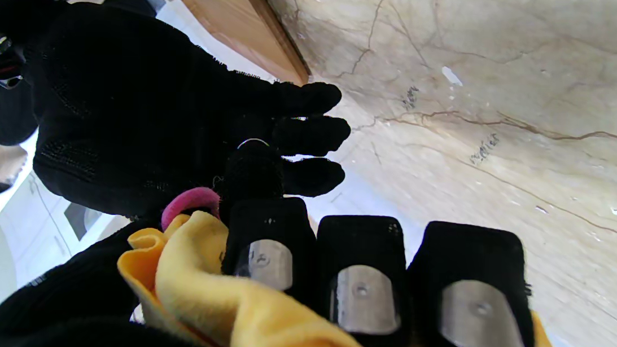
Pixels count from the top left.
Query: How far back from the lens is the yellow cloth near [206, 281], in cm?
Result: 8.2
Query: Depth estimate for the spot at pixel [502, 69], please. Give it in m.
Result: 0.128
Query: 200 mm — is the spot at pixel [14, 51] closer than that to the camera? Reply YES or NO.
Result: YES
